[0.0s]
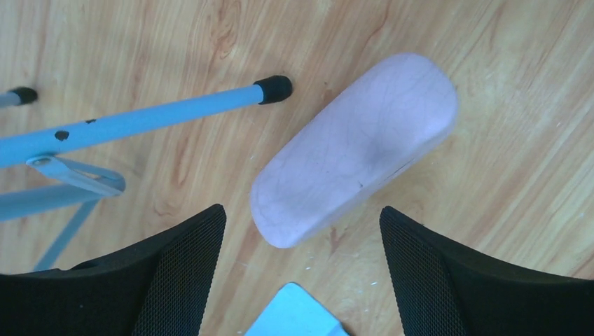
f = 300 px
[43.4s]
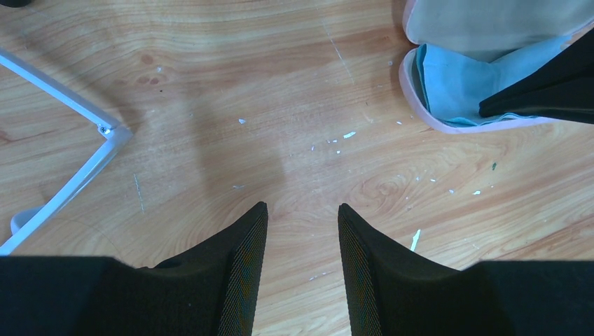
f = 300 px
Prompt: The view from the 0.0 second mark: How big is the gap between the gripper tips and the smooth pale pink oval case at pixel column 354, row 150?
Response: 5.4 centimetres.

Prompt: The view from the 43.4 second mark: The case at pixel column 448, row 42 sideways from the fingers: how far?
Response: Right 9.5 centimetres.

